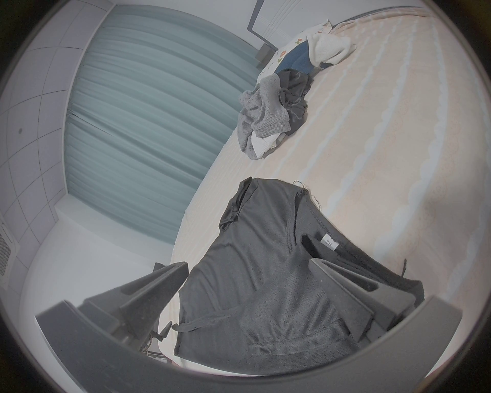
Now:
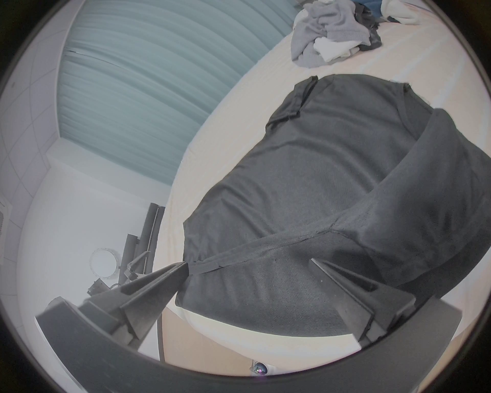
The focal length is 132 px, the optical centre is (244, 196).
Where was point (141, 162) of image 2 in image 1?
[144, 224]
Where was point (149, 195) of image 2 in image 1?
[153, 255]
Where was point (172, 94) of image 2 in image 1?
[167, 164]
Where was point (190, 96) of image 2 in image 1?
[183, 166]
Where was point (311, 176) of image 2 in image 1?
[235, 275]
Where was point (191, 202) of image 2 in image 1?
hidden
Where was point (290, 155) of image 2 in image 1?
[228, 255]
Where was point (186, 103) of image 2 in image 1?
[180, 172]
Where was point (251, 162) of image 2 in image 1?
[212, 254]
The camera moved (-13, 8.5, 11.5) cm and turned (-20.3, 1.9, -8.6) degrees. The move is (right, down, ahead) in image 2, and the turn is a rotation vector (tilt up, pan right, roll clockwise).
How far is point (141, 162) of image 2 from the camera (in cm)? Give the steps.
Same point in image 1: (144, 224)
Lens distortion: too large to triangulate
Depth ≈ 184.5 cm
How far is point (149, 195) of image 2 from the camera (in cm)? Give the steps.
Same point in image 1: (153, 255)
Lens distortion: too large to triangulate
Depth ≈ 205.6 cm
